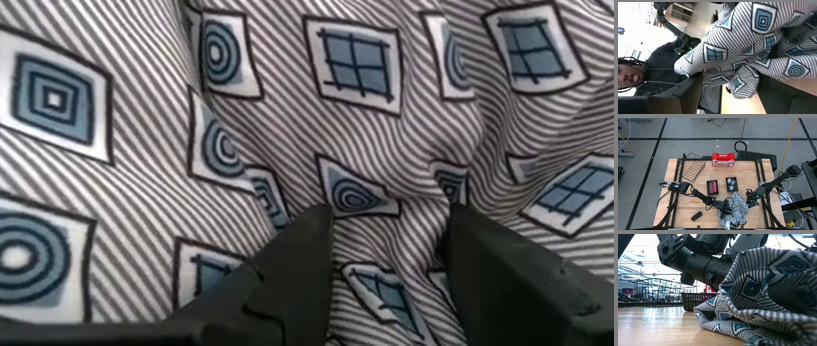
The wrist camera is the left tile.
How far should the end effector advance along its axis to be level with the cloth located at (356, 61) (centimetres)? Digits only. 1.3
